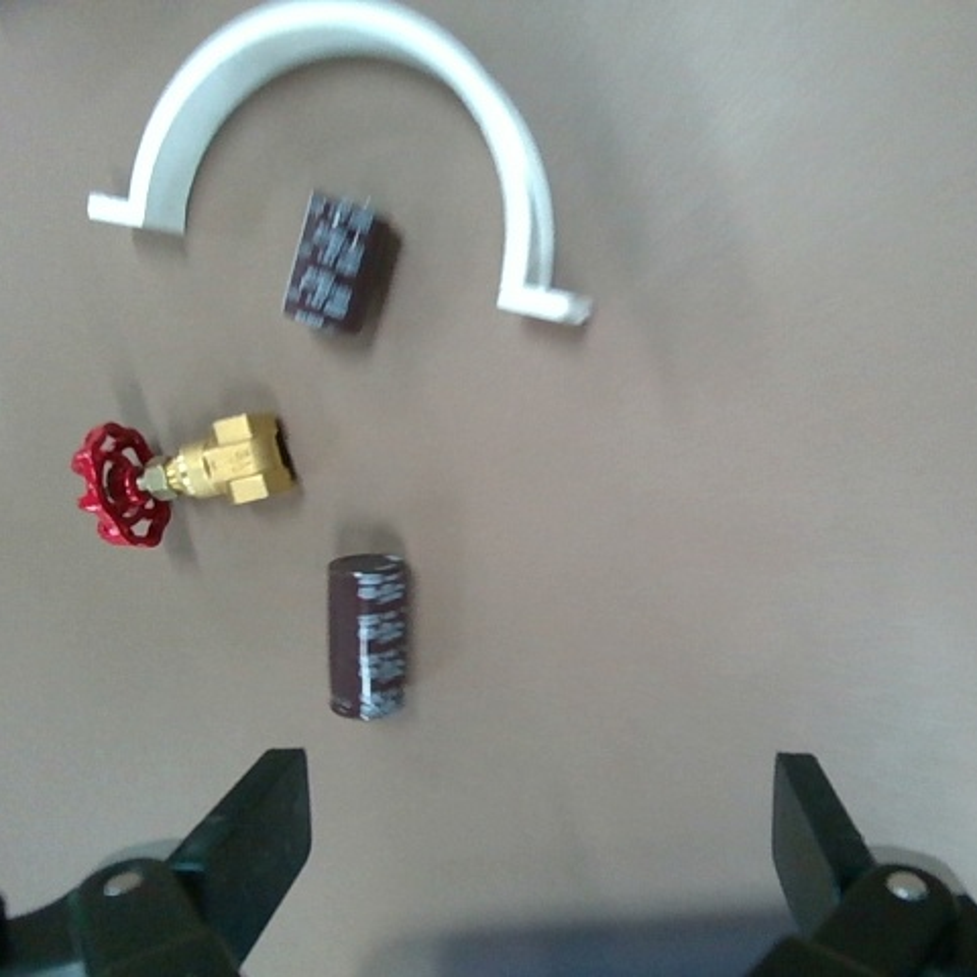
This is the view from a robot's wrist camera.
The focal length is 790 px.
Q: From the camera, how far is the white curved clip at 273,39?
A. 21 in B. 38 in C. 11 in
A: C
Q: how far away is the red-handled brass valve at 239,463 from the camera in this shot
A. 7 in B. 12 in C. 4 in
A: B
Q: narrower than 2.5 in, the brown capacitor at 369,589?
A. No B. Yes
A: B
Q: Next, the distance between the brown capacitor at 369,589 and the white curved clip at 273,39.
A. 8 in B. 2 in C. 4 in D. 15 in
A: A
